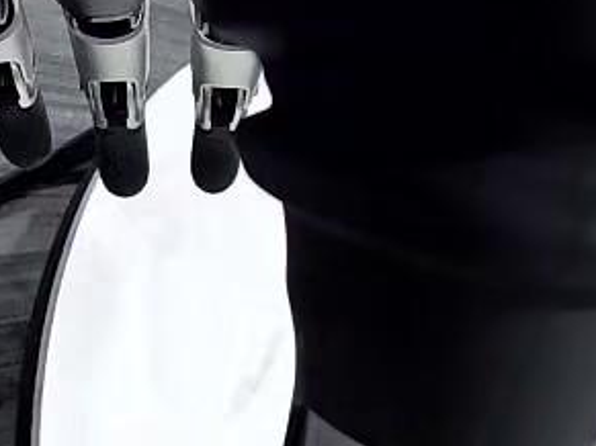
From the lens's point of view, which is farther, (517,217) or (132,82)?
(132,82)

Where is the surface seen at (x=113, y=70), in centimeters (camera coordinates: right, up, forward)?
(-5.0, 4.1, 16.6)

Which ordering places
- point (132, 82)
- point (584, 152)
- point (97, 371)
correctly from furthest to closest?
1. point (97, 371)
2. point (132, 82)
3. point (584, 152)

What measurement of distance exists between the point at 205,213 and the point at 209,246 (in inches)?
0.81

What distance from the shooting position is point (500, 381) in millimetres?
64

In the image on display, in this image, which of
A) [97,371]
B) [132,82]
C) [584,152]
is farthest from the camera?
[97,371]

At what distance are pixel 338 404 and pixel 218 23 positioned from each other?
4.5 centimetres

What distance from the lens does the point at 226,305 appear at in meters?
0.386

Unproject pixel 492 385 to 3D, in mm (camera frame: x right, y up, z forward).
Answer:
(19, -17, 64)

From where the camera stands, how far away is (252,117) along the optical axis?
7.2 cm

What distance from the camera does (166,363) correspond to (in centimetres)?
33.8

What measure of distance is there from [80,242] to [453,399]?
26.8 centimetres

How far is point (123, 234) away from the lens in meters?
0.327

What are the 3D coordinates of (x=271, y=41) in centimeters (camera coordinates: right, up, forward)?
(-0.3, 1.8, 6.3)

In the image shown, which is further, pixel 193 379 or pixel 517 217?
pixel 193 379

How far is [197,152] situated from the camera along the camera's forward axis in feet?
0.600

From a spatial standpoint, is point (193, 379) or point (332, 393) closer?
point (332, 393)

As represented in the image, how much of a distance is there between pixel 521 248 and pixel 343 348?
2.2 centimetres

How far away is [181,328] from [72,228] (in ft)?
0.288

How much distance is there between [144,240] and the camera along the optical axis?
338 millimetres

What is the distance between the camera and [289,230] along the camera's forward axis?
0.233ft

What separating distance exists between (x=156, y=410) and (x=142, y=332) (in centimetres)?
4.3

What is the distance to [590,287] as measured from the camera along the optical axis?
0.059m
